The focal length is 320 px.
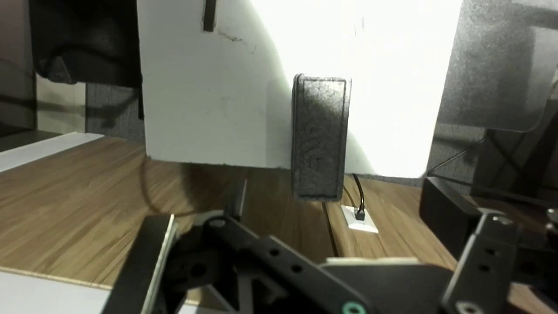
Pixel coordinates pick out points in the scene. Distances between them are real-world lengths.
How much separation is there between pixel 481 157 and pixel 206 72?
4.957 ft

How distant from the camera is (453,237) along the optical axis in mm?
131

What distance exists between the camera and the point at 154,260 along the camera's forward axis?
9.2 cm

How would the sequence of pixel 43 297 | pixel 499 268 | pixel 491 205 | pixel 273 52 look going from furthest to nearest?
pixel 491 205, pixel 43 297, pixel 273 52, pixel 499 268

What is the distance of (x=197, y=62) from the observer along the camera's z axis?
32.1 centimetres

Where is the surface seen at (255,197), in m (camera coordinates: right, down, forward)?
(-0.075, 0.126, 1.001)

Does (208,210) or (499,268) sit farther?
(208,210)

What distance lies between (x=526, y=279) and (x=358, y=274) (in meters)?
0.070

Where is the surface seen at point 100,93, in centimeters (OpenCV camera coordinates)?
(-75.2, -27.1, 135.2)

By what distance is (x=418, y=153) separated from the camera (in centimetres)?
32.9

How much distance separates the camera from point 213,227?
0.109 m

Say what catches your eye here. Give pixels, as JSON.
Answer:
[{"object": "plugged cable", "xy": [359, 217]}]

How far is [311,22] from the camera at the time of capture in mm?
301

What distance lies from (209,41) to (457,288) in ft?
0.983

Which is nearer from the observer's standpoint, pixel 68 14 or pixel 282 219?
pixel 68 14

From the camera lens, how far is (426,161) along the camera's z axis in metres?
0.332

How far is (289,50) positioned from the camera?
1.017 ft

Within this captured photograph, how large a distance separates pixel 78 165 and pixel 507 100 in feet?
3.638
